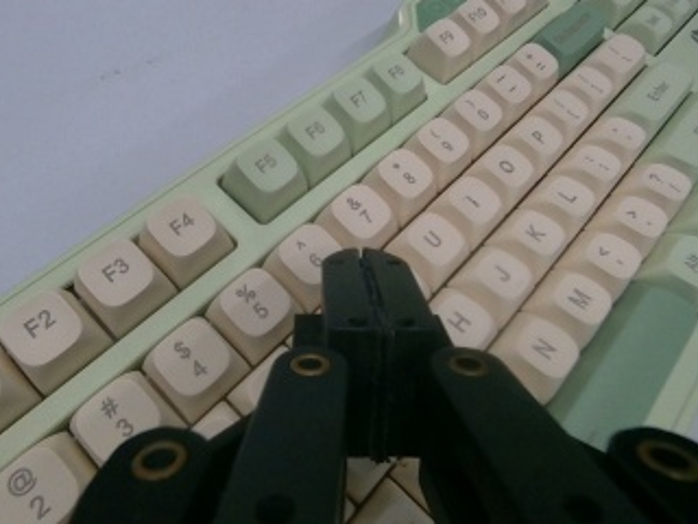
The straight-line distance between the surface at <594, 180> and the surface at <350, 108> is 7.8 cm.
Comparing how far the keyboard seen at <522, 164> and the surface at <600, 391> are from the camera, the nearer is the surface at <600, 391>.
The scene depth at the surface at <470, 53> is 17.0 cm.
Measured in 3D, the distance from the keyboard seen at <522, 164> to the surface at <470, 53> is 5.0 cm.
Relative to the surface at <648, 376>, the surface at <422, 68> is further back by 4.7 cm.
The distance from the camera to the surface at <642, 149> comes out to 16.6 cm.
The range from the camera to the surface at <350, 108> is 14.2 cm.
